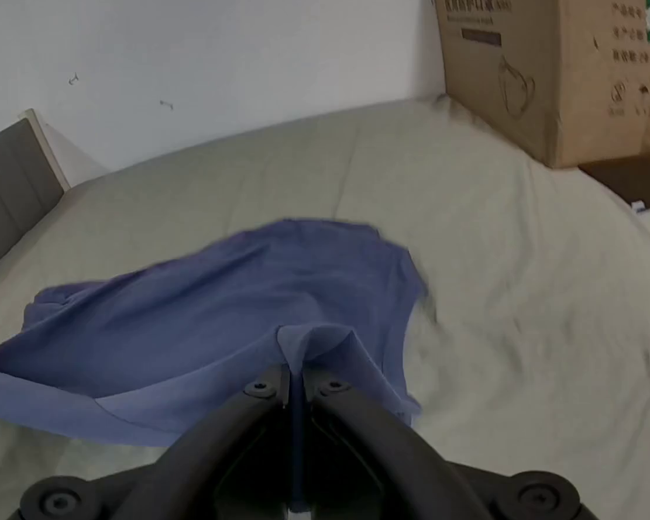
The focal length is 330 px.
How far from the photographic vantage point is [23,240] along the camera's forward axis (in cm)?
76.1

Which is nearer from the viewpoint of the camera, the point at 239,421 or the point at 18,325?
the point at 239,421

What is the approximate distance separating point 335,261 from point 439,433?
0.759ft

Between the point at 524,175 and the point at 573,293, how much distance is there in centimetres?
26.8

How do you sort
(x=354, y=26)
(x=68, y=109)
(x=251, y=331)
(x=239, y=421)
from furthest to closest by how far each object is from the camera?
(x=68, y=109) > (x=354, y=26) > (x=251, y=331) > (x=239, y=421)

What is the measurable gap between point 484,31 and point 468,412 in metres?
0.74

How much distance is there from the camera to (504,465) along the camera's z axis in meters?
0.20

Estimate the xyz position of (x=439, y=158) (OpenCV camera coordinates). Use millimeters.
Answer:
(217, -185, 584)

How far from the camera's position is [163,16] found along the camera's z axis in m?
0.74

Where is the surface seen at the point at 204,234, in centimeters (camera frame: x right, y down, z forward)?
(-20.3, -4.1, 53.5)

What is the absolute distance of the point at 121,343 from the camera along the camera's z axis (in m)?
0.35

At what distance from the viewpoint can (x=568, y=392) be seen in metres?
0.23

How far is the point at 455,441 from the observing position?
0.23 metres

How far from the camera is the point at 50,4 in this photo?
24.60 inches

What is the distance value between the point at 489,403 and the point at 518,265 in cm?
17.5

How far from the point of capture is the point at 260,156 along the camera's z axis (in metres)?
0.77

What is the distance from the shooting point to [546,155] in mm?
497

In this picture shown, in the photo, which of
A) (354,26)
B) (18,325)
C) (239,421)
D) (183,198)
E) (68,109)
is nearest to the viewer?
(239,421)

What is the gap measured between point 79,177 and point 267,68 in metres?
0.88

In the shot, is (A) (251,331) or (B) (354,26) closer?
(A) (251,331)

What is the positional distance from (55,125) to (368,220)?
1.26 metres

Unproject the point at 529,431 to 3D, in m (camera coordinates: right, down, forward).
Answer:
(0.166, 0.143, 0.218)

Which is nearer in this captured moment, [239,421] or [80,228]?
[239,421]
